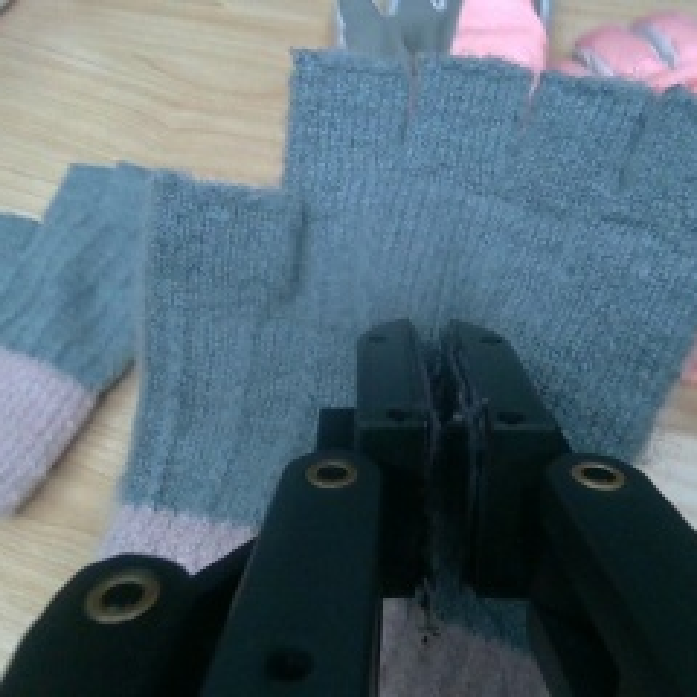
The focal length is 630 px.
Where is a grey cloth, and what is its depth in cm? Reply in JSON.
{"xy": [544, 213], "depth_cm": 10.8}
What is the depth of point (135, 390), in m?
0.240
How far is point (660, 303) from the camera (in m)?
0.100
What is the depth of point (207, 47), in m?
0.349
